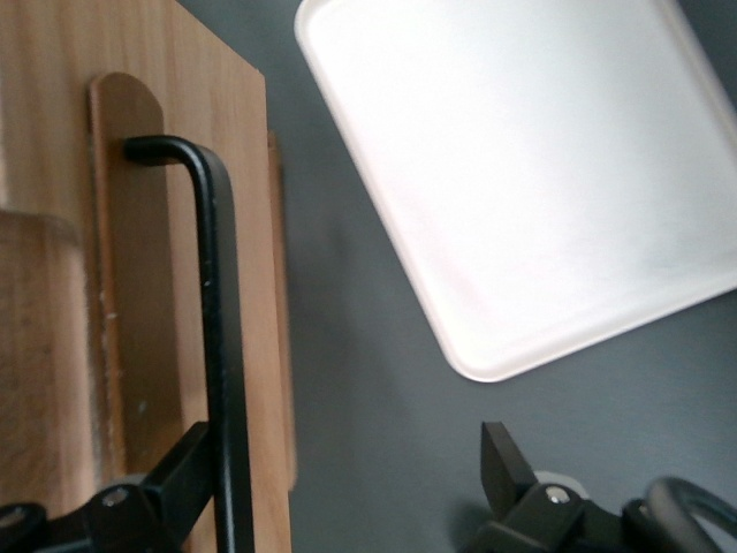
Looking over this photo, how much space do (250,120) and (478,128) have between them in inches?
8.49

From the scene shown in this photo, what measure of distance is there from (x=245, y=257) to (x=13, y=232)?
3.79 inches

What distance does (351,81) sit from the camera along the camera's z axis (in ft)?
1.337

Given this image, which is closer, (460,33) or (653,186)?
(653,186)

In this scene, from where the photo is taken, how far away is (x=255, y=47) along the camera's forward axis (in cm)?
43.0

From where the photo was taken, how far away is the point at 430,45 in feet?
1.275

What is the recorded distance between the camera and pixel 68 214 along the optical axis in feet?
0.431

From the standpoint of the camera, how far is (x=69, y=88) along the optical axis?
5.35 inches

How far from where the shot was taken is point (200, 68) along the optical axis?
0.663 ft

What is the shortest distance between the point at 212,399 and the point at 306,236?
0.994ft

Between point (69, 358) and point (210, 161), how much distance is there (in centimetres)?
7.8

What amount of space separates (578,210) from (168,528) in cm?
35.9

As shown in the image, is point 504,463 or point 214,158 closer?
point 504,463

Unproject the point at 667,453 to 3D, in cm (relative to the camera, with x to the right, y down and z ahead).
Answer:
(24.0, 14.4, 35.9)

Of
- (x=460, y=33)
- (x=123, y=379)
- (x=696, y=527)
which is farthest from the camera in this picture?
(x=460, y=33)

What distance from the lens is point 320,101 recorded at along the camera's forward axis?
41.7 cm

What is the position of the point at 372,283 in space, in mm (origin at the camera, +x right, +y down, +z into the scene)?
(-1, 6, 414)

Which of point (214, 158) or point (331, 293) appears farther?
point (331, 293)

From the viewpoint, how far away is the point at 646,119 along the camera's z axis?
35.0cm

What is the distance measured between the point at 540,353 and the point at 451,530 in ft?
0.608

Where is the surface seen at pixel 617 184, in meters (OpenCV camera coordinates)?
(0.198, -0.075, 0.357)

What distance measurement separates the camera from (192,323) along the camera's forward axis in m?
0.178

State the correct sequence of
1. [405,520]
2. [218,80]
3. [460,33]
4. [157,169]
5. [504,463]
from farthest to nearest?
[405,520], [460,33], [218,80], [157,169], [504,463]
